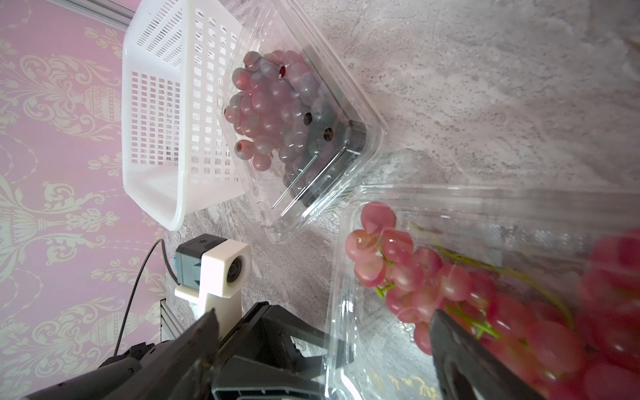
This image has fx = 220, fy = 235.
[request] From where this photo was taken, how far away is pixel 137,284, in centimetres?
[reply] 64.8 cm or so.
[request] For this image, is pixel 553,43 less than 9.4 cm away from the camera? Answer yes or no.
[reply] No.
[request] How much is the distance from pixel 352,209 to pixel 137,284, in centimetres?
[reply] Around 74.1 cm.
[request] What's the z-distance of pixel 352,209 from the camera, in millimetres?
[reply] Depth: 215 mm.
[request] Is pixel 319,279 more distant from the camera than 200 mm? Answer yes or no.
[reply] Yes.
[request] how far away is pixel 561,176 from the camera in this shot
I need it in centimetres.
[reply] Approximately 12.3 cm.
